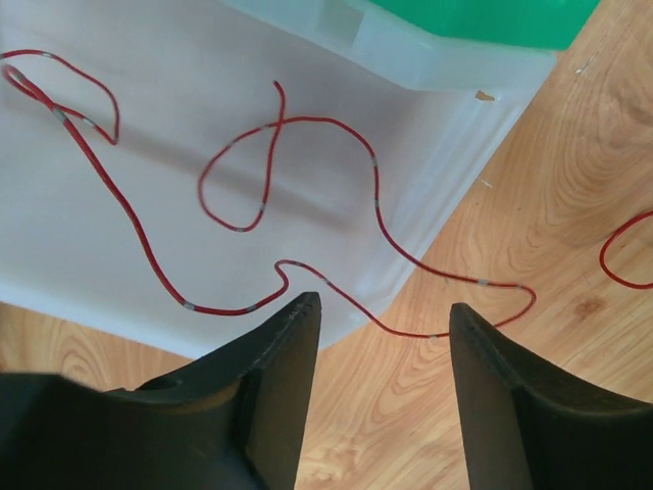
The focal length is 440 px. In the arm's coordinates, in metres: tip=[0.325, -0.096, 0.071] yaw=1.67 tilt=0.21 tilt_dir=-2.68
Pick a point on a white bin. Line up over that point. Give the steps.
White bin: pixel (188, 60)
Going straight down, the gripper lands at: (388, 273)
Offset right in the picture ≈ -0.076 m
Offset up in the picture ≈ 0.063 m
Picture right, in the arm's axes = (cos(yaw), sin(yaw)) = (cos(1.67), sin(1.67)) = (-0.099, 0.995)
Picture up, in the arm's axes = (-sin(yaw), cos(yaw)) = (-0.995, -0.099)
Move = offset right × picture right + offset up × picture up = -0.076 × (-0.099, 0.995) + 0.063 × (-0.995, -0.099) = (-0.055, -0.082) m
Goal = tip + move = (0.325, -0.096) + (-0.055, -0.082) = (0.270, -0.178) m
Distance to move = √((-0.055)² + (-0.082)²) = 0.099 m
Already lined up (within 0.02 m)? 0.099 ≥ 0.02, so no
